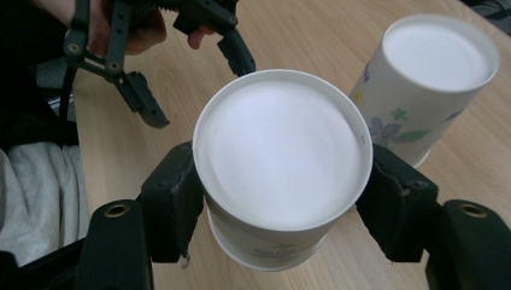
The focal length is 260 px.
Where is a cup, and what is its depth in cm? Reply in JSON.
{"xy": [280, 158], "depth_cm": 8.7}
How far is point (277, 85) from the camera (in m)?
0.101
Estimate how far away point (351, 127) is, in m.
0.092
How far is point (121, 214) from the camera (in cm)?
6.6
